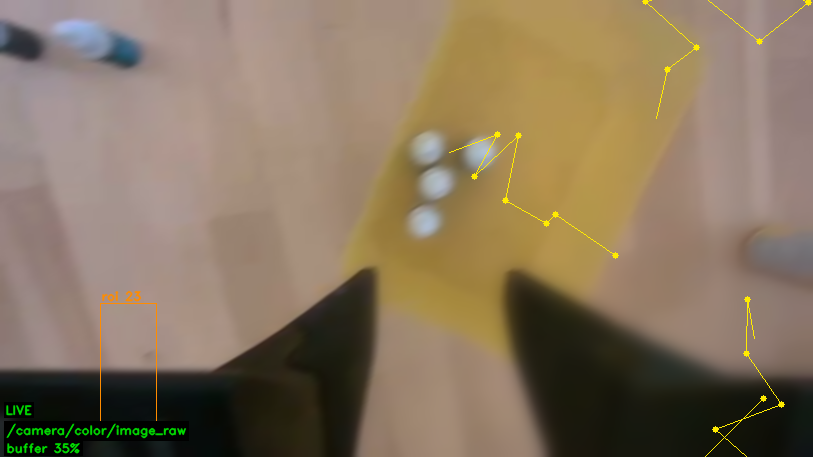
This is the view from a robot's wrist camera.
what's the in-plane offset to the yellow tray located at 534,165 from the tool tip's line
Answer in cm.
Move 7.1 cm to the right and 0.1 cm up.

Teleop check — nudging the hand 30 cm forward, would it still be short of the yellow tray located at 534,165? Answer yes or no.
No

